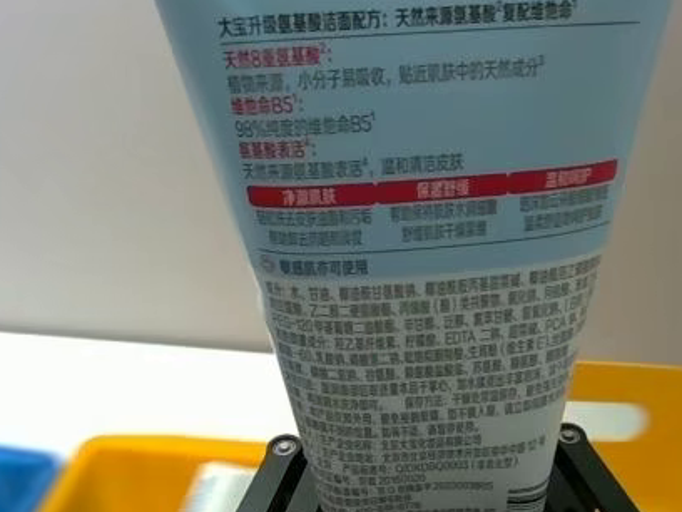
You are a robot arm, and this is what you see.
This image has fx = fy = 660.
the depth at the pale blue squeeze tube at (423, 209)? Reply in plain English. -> By my estimate, the pale blue squeeze tube at (423, 209) is 8.5cm from the camera.
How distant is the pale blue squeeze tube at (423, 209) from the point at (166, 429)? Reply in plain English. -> Measured in 3D, the distance from the point at (166, 429) to the pale blue squeeze tube at (423, 209) is 43.4cm.
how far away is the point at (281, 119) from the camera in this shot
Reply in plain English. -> The distance from the camera to the point at (281, 119) comes out to 8.0cm.
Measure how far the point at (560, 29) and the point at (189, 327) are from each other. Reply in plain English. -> Measured point to point, the point at (560, 29) and the point at (189, 327) are 50.0cm apart.
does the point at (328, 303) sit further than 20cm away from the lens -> No
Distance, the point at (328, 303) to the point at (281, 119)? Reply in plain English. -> A string stretched from the point at (328, 303) to the point at (281, 119) would measure 2.7cm.
